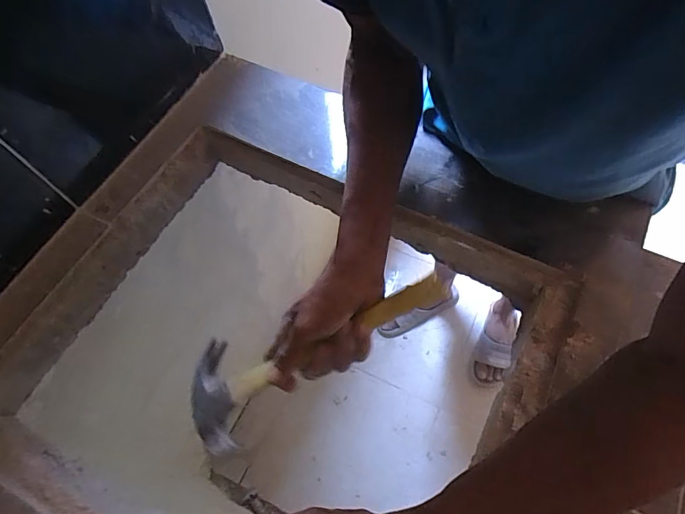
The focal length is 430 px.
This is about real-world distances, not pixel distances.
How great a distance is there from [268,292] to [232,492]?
0.56 metres

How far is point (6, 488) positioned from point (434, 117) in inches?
22.39

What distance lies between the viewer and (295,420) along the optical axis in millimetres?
1220

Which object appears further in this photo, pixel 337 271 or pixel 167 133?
pixel 167 133

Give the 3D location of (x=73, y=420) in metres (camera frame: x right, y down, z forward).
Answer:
(-0.390, 0.238, 0.659)

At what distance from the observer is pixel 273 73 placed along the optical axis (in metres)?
0.60

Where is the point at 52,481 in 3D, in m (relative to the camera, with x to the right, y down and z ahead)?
(-0.265, 0.206, 0.416)

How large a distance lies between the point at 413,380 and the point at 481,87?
3.585ft

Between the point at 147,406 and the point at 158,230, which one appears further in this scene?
the point at 147,406

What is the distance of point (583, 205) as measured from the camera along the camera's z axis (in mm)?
456

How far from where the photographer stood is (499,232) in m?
0.46

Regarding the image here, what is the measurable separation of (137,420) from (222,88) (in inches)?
22.96

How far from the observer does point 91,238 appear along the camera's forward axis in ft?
1.63

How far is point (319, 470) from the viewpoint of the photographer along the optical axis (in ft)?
3.78

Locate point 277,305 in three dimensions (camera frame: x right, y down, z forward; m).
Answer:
(-0.166, 0.127, 1.143)

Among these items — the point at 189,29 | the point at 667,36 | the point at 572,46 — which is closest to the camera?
the point at 667,36

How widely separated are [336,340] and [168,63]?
27.47 inches

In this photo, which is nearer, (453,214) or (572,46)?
(572,46)

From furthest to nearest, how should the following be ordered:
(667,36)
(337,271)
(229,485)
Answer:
(229,485) → (337,271) → (667,36)

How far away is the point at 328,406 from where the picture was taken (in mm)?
1222

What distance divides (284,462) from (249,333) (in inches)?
15.76

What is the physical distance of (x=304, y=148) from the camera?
0.54 m

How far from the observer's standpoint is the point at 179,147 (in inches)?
21.76
